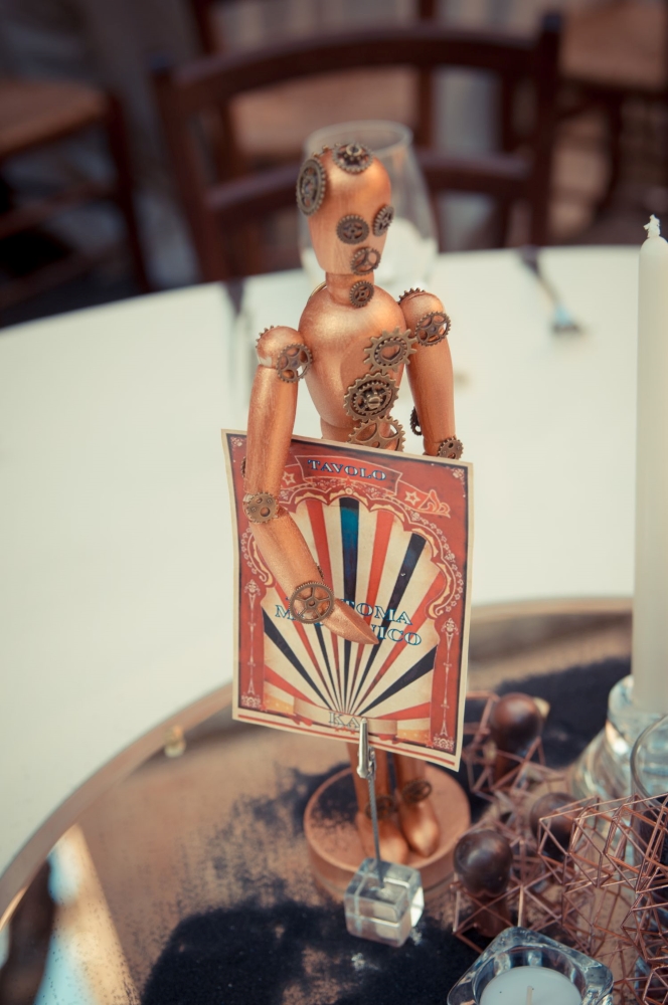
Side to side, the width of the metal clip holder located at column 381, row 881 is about 3.0 centimeters.
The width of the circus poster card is 9.8 centimeters.
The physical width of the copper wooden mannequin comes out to 8.0 centimeters.
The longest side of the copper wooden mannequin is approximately 28.0 centimeters.
